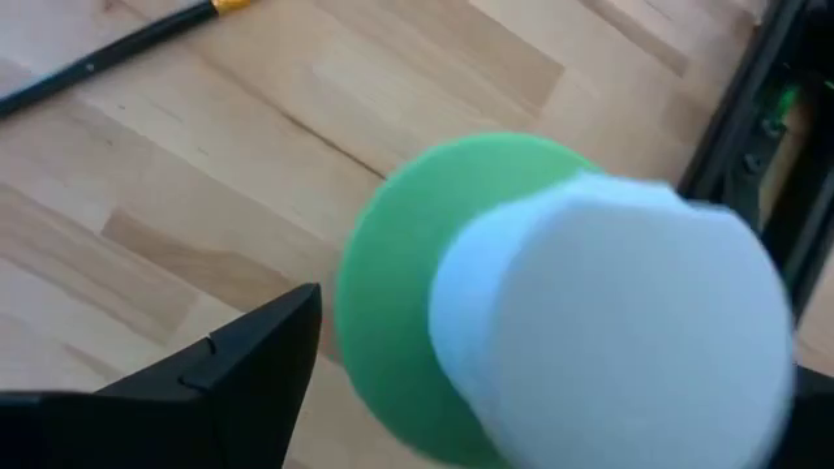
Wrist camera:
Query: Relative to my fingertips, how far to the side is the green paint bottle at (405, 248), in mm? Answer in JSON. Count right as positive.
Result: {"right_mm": -12}
